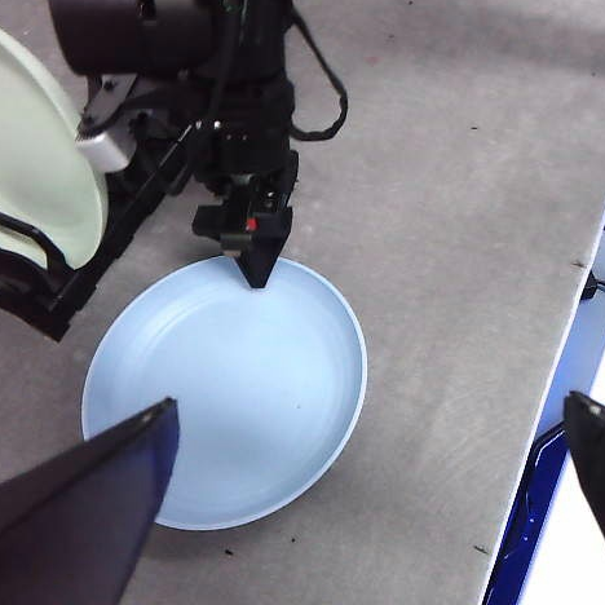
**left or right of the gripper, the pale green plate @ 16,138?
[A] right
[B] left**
[B] left

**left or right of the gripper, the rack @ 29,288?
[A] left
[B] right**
[A] left

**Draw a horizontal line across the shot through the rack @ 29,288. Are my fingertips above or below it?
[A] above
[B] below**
[B] below

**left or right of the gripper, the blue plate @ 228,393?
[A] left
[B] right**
[A] left

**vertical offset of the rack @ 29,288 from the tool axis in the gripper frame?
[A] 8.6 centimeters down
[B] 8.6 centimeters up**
[A] 8.6 centimeters down

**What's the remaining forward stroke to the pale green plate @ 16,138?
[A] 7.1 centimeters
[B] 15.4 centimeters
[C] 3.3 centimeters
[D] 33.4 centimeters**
[D] 33.4 centimeters

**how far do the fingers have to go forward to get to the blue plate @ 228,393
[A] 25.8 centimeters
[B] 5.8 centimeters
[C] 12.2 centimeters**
[A] 25.8 centimeters

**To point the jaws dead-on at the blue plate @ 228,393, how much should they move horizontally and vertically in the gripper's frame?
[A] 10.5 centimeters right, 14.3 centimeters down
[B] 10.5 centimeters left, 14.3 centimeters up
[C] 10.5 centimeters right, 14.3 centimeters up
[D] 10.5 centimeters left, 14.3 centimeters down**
[D] 10.5 centimeters left, 14.3 centimeters down

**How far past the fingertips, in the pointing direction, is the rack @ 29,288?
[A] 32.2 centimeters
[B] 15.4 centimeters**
[A] 32.2 centimeters

